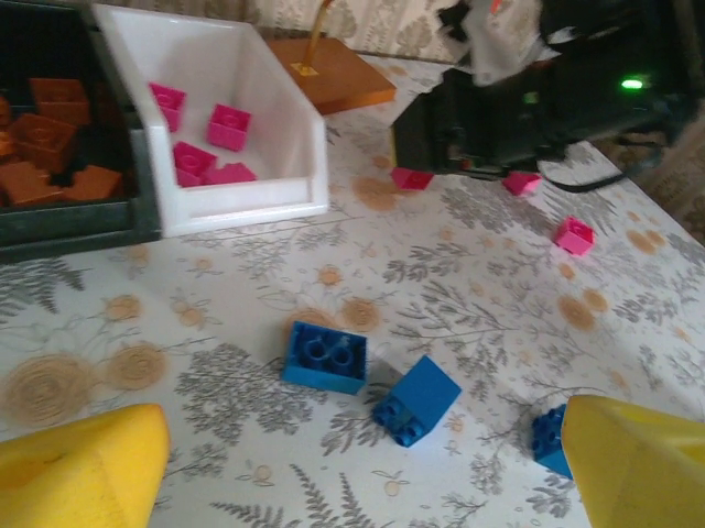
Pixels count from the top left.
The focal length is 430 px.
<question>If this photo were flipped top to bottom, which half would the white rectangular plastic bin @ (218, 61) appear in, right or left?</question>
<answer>Left</answer>
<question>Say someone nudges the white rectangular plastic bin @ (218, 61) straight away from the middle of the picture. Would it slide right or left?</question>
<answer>Left</answer>
